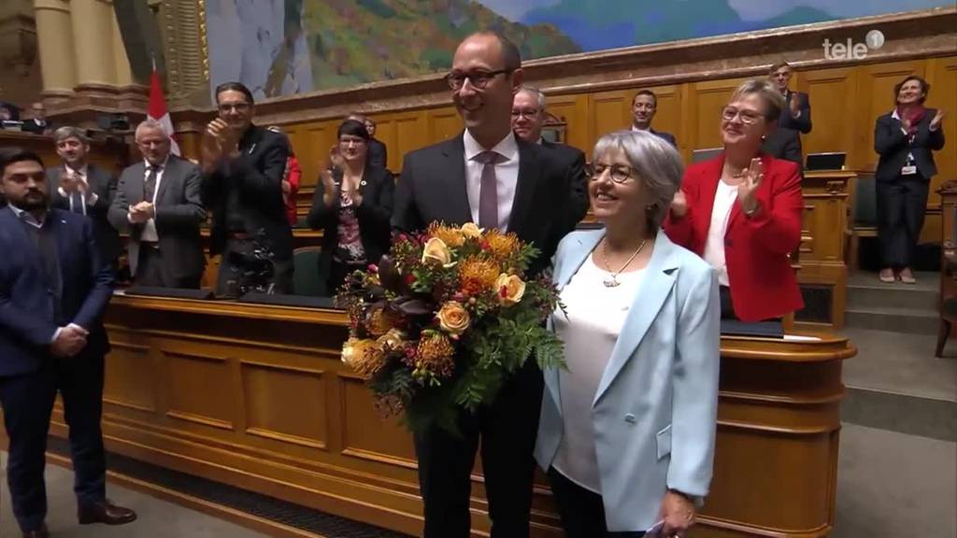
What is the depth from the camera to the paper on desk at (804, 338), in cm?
169.8
